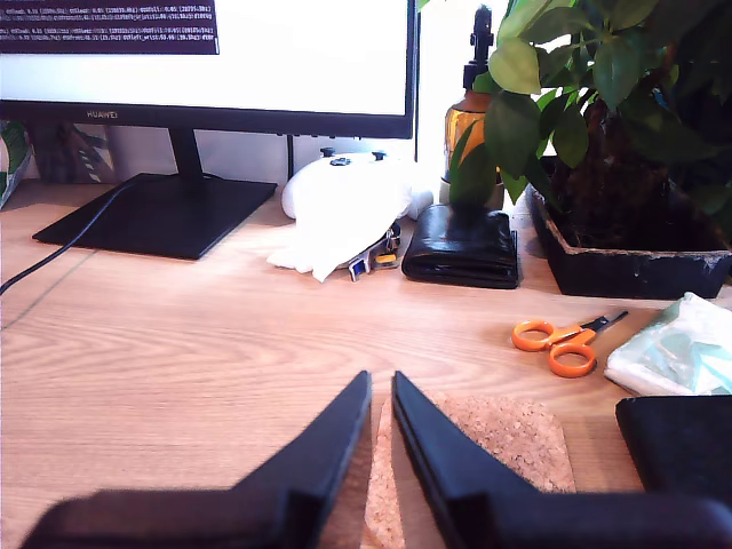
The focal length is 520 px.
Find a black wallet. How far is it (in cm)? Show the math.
Pixel: (461, 246)
Opposite edges: (412, 240), (516, 251)
Apparent size = √((516 - 412)² + (251 - 240)²) = 105 px
Real size ≈ 8.6 cm
Depth = focal length · real size / apparent size = 520 · 8.6 / 105 = 42.6 cm
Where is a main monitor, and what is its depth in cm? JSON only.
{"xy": [299, 68], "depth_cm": 40.1}
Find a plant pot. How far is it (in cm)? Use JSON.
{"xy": [586, 271], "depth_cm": 39.0}
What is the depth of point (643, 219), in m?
0.449
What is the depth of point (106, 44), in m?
0.433
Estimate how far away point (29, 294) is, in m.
0.427
